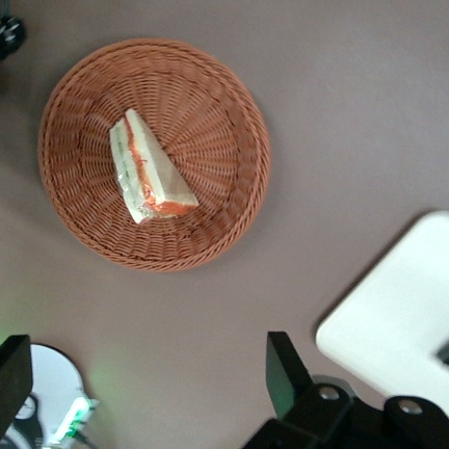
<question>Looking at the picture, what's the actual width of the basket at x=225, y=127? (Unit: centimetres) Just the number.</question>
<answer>29</answer>
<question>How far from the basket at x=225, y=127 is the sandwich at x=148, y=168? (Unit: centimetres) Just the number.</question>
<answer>12</answer>
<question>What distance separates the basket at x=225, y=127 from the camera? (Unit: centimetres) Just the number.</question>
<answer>52</answer>
